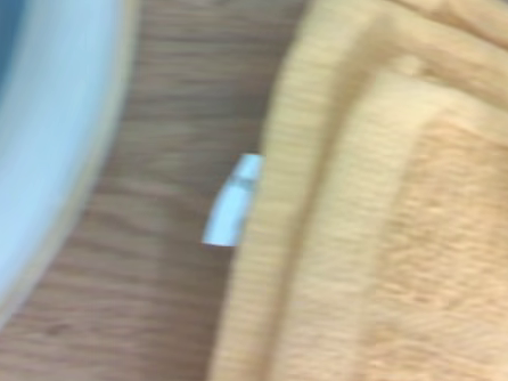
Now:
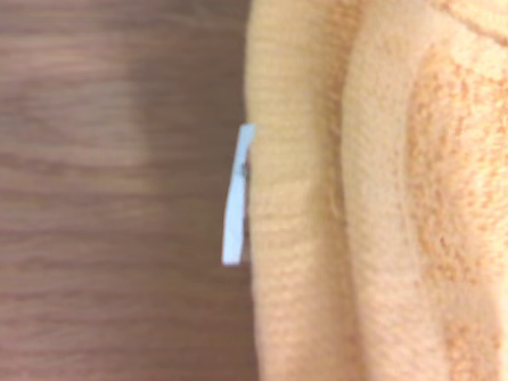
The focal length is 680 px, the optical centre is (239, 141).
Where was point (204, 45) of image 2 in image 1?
hidden
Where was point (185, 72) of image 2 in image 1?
hidden
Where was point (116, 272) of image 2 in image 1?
hidden
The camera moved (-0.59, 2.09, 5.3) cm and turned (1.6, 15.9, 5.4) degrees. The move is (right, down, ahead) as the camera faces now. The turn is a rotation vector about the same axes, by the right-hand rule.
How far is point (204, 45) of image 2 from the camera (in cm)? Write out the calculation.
Same point in image 1: hidden, so can't triangulate
Estimated depth ~ 15.2 cm
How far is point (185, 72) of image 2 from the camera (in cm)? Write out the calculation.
Same point in image 1: hidden, so can't triangulate
Estimated depth ~ 14.9 cm
